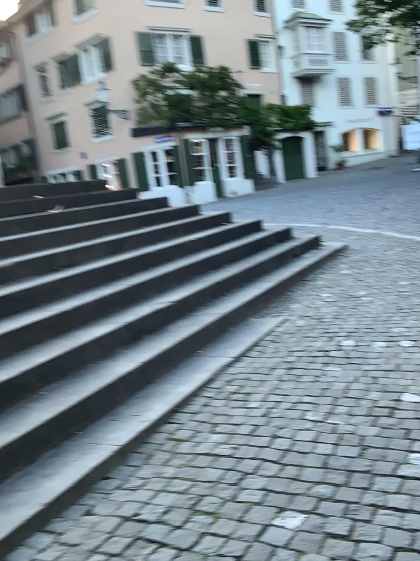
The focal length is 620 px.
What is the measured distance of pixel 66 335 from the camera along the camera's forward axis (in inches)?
153

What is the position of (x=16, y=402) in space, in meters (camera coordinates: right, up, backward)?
(-0.97, -0.61, -3.16)

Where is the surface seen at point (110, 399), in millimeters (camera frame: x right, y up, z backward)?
(-538, -642, -3384)

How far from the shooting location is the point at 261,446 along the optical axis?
284 centimetres

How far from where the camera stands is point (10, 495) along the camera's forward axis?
8.34ft

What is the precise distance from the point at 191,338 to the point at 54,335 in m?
0.98

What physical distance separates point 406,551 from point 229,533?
0.60 metres

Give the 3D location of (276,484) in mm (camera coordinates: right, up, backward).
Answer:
(264, -813, -2487)

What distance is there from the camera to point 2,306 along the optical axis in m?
4.07

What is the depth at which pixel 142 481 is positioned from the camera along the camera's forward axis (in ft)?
8.72

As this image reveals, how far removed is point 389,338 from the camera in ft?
13.5

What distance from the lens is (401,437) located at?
274 centimetres

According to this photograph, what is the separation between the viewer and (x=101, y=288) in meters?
4.73

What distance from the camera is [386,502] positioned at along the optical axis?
2260 mm

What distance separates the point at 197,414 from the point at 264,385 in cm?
50
